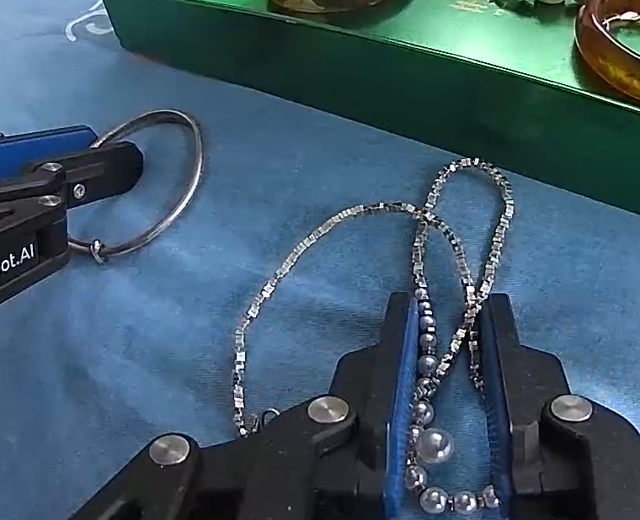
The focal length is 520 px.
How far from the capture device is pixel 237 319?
0.450 ft

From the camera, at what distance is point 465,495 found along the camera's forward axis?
0.10m

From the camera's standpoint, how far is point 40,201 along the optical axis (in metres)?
0.12

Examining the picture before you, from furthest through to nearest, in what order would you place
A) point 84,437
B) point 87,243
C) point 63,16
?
point 63,16 → point 87,243 → point 84,437

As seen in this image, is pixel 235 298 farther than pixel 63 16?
No

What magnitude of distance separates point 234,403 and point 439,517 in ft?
0.18

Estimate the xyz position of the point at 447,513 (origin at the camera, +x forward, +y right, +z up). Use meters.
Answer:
(0.099, 0.023, -0.055)

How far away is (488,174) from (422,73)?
0.04m

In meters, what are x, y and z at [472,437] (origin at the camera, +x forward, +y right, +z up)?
(0.106, 0.031, -0.040)

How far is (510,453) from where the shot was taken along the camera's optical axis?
0.231 feet

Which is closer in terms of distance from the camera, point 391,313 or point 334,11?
point 391,313

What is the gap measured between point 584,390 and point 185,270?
112 millimetres

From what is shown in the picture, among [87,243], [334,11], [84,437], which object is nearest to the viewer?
[84,437]

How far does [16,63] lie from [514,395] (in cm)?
31.7

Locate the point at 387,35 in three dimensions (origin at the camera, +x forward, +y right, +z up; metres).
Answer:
(0.195, 0.025, 0.090)

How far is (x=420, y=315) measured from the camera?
4.90 inches

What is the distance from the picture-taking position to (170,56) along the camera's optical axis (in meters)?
0.21

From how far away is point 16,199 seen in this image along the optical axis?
0.412 feet

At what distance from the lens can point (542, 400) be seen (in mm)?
78

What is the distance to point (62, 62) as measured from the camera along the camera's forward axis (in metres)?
0.24

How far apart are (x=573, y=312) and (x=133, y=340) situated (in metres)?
0.12

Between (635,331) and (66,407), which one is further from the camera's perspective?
(66,407)

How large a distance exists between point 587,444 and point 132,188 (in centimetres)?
16.1
